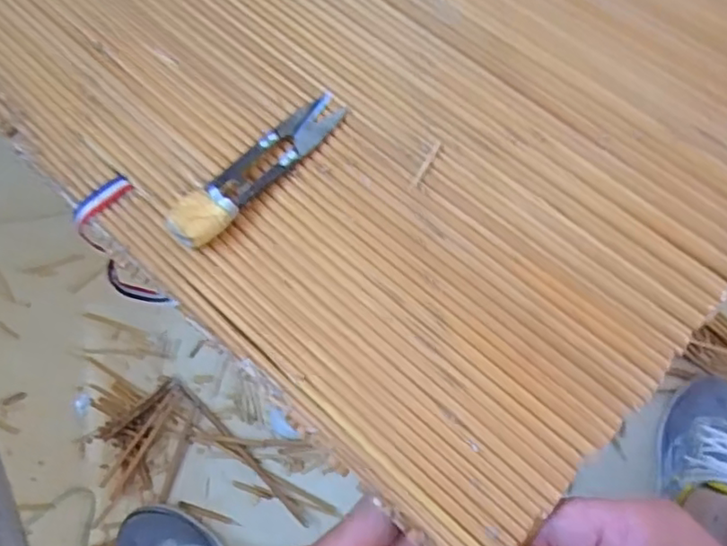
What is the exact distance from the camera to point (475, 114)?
306mm

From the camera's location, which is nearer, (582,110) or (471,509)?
(471,509)

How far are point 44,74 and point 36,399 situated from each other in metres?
0.51

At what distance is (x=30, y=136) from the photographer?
0.32 metres

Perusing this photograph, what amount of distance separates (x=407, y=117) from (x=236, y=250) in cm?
10.7

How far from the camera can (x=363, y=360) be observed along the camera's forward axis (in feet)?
0.88

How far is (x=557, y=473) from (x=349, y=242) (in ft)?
0.44

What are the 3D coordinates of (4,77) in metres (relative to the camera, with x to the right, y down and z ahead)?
(-0.189, -0.103, 0.327)

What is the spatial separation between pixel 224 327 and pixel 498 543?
14.5cm

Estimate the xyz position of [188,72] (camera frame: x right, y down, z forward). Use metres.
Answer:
(-0.092, -0.106, 0.328)

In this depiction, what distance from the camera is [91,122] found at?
317 mm

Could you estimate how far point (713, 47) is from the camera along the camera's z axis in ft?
0.97

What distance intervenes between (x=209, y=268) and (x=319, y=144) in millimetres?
81

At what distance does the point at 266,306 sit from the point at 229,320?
1.7 cm

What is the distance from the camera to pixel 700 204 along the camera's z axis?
0.918ft

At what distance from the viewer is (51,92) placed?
32.5 cm

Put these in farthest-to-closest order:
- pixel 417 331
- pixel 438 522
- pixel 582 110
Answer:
1. pixel 582 110
2. pixel 417 331
3. pixel 438 522

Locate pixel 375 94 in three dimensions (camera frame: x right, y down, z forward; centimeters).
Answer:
(0.6, -9.0, 31.4)

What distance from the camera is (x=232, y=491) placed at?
0.68 meters

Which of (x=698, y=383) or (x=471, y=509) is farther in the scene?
(x=698, y=383)

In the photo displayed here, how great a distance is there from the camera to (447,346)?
10.58 inches

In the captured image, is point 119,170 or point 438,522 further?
point 119,170

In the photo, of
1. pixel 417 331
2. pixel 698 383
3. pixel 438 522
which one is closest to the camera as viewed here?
pixel 438 522
